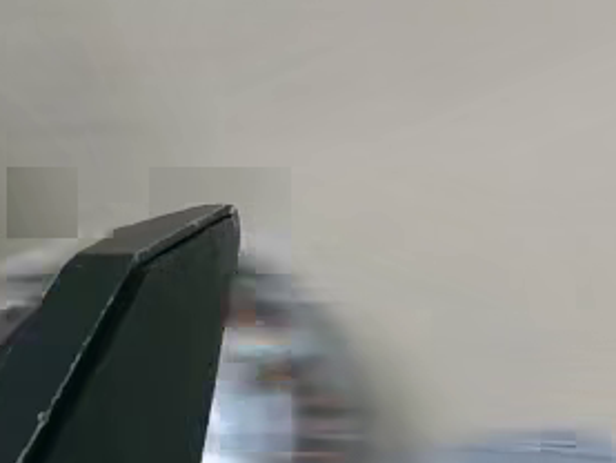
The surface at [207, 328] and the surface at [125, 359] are 2.3 cm apart.
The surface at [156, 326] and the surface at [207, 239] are 1.8 cm apart.
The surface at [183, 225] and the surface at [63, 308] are 2.2 cm apart.
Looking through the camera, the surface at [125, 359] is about 7.5 cm away.
